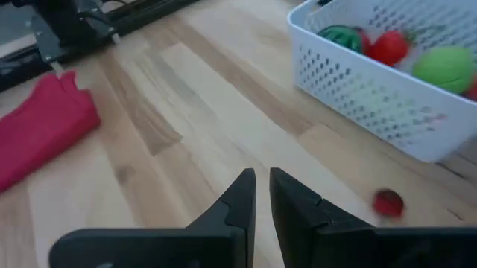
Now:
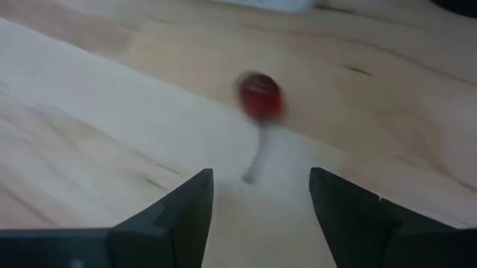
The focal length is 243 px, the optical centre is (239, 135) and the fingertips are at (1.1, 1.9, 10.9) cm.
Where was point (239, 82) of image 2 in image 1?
[378, 191]
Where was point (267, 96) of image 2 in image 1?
[395, 203]
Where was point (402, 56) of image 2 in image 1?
out of view
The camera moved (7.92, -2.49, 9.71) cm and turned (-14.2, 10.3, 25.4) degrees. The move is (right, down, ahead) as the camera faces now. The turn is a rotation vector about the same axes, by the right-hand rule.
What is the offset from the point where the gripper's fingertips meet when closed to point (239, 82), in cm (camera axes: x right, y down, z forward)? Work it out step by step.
Match in image 1: (378, 191)
Lens distortion: small
With the camera's turn undone = (378, 191) rotated by (14.2, -10.3, -25.4) degrees = (323, 79)
Disparity in x = 323 - 239 = 84 px
Pixels from centre = 323 - 239 = 84 px
Depth = (focal length * move right - pixels from centre * move ahead) / disparity = (243 * 7.92 - 84 * 9.71) / 84 = (1924.56 - 815.64) / 84 = 1108.92 / 84 = 13.2 cm
Right of the camera = (x - centre x) * depth / focal length = (239 - 239) * 13.2 / 243 = 0.0 cm
Down from the camera = (y - centre y) * depth / focal length = (82 - 135) * 13.2 / 243 = -2.9 cm
From the fingertips = (right, down, depth) - fingertips = (0.0, -2.9, 13.2) - (1.1, 1.9, 10.9) = (-1.1, -4.8, 2.3) cm
Is that point where the fingertips would close? no
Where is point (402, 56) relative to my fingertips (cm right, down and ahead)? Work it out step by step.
Match in image 1: out of view, so can't triangulate
Estimated depth ≈ 12.6 cm
Right of the camera = (x - centre x) * depth / focal length = (402 - 239) * 12.6 / 243 = 8.5 cm
Down from the camera = (y - centre y) * depth / focal length = (56 - 135) * 12.6 / 243 = -4.1 cm
From the fingertips = (right, down, depth) - fingertips = (8.5, -4.1, 12.6) - (1.1, 1.9, 10.9) = (7.4, -6.0, 1.7) cm
Is that point where the fingertips would close? no
